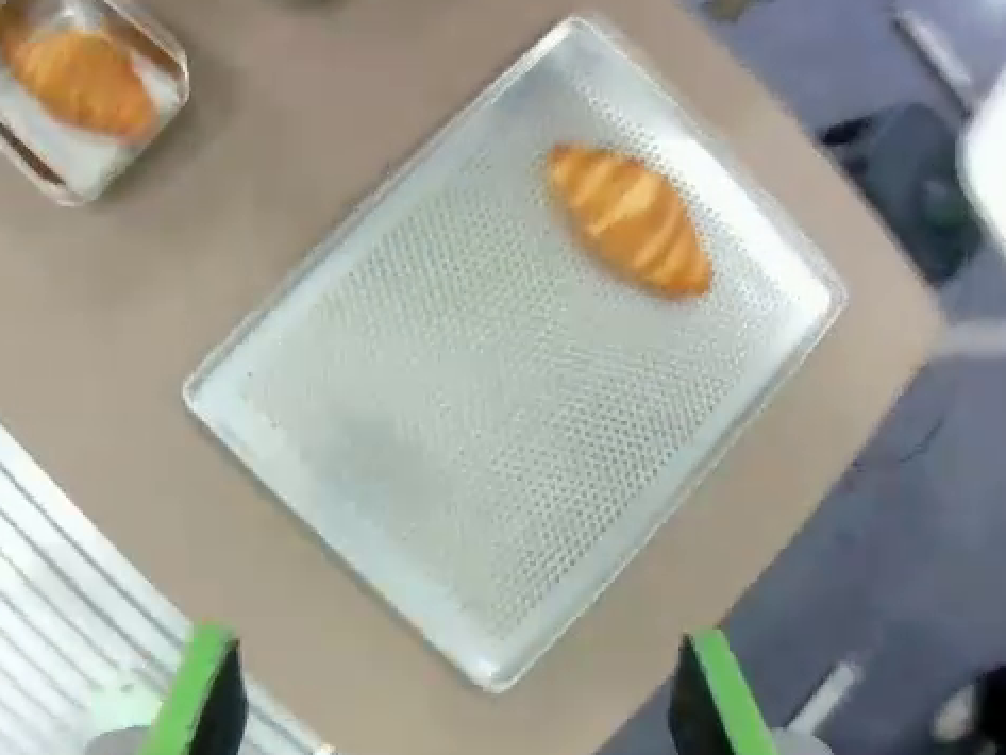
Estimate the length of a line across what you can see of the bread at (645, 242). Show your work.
Actual size ≈ 12.0 cm
Edges: (590, 148), (677, 297)
Apparent size = sqrt((677 - 590)^2 + (297 - 148)^2) = 173 px
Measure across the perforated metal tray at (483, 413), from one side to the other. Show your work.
Actual size ≈ 30.7 cm
Edges: (374, 193), (679, 498)
Apparent size = sqrt((679 - 374)^2 + (498 - 193)^2) = 431 px
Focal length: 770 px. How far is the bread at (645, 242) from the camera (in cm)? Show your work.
Depth = focal length * actual size / apparent size = 770 * 12.0 / 173 = 53.4 cm
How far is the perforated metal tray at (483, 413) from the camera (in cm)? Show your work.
Depth = focal length * actual size / apparent size = 770 * 30.7 / 431 = 54.8 cm
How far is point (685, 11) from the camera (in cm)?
54.6
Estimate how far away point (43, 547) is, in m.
0.614
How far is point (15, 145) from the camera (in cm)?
46.5
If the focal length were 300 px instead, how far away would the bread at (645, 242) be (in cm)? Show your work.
Depth = focal length * actual size / apparent size = 300 * 12.0 / 173 = 20.8 cm
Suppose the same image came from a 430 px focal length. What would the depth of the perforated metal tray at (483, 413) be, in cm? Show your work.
Depth = focal length * actual size / apparent size = 430 * 30.7 / 431 = 30.6 cm
